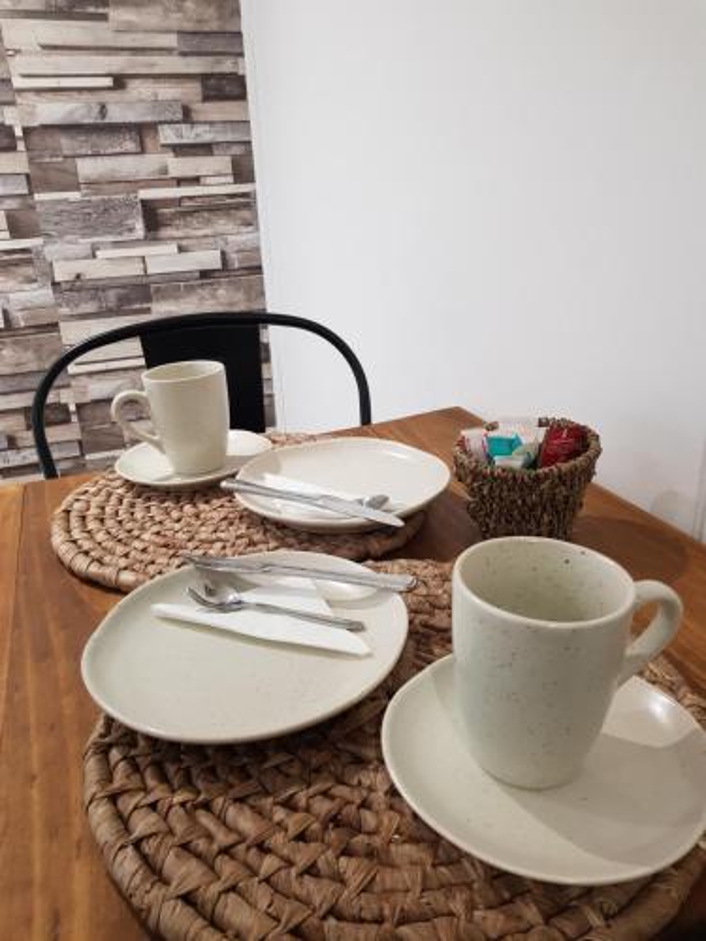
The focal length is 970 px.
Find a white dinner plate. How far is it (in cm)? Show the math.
Location: (232, 665)
Edges: (85, 676), (398, 653)
Size in the image = √((398 − 85)² + (676 − 653)²) = 314 px
True size ≈ 20.2 cm
Distance = focal length × true size ÷ size in the image = 970 × 20.2 ÷ 314 = 62.4 cm
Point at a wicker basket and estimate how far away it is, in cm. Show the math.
Location: (528, 492)
Edges: (469, 503), (592, 477)
Size in the image = √((592 − 469)² + (503 − 477)²) = 126 px
True size ≈ 10.1 cm
Distance = focal length × true size ÷ size in the image = 970 × 10.1 ÷ 126 = 77.8 cm
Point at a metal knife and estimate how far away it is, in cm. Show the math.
Location: (304, 573)
Edges: (185, 559), (415, 584)
Size in the image = √((415 − 185)² + (584 − 559)²) = 231 px
True size ≈ 16.6 cm
Distance = focal length × true size ÷ size in the image = 970 × 16.6 ÷ 231 = 69.7 cm
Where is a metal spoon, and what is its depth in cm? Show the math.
Location: (270, 608)
Edges: (187, 591), (364, 625)
Size in the image = √((364 − 187)² + (625 − 591)²) = 180 px
True size ≈ 12.9 cm
Distance = focal length × true size ÷ size in the image = 970 × 12.9 ÷ 180 = 69.5 cm
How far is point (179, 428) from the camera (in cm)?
91.7
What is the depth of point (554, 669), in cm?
50.6
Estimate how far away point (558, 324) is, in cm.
102.6
